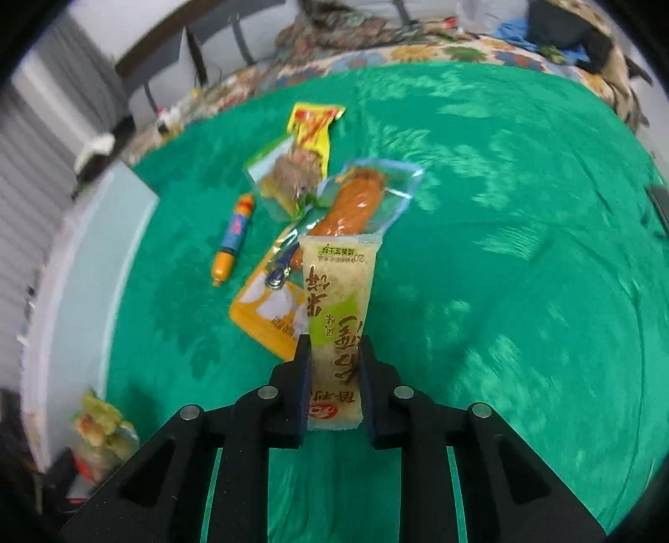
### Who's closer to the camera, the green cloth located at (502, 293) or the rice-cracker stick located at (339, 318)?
The rice-cracker stick

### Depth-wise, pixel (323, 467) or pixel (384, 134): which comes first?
Pixel (323, 467)

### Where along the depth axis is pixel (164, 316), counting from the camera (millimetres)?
228 mm

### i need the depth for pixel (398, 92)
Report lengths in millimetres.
274 mm

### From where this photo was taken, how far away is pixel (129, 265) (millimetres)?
295 mm

